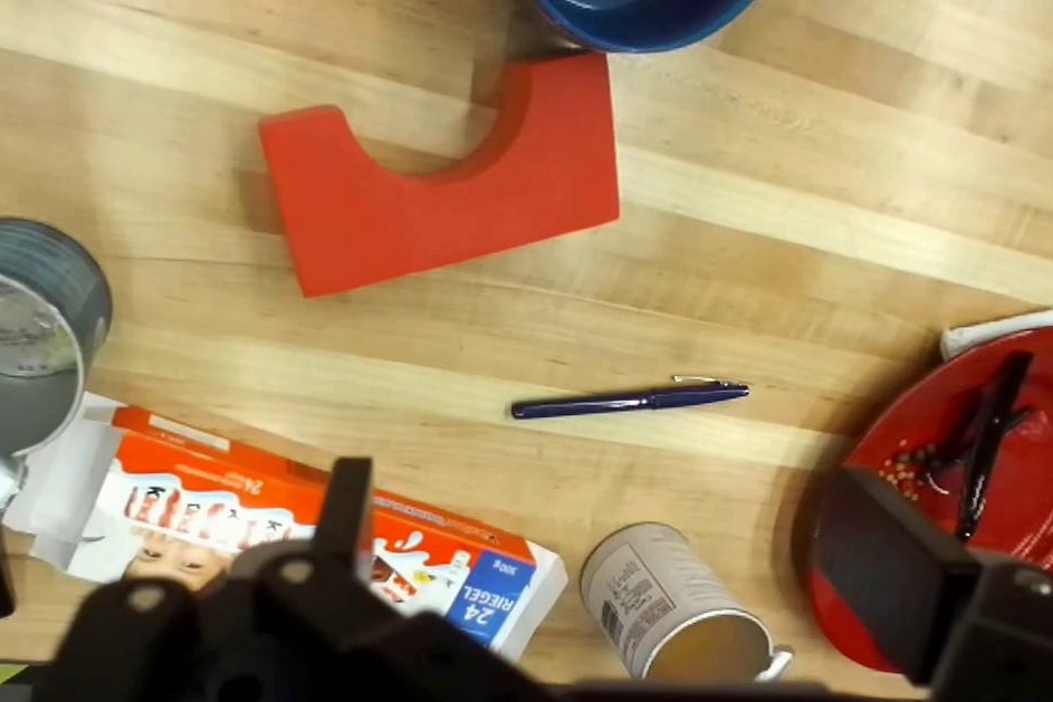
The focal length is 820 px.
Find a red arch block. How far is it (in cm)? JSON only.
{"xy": [383, 224], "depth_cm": 35.1}
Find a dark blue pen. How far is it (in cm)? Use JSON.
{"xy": [710, 392], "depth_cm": 47.0}
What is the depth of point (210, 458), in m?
0.389
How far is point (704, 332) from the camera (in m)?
0.462
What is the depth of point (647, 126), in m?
0.404
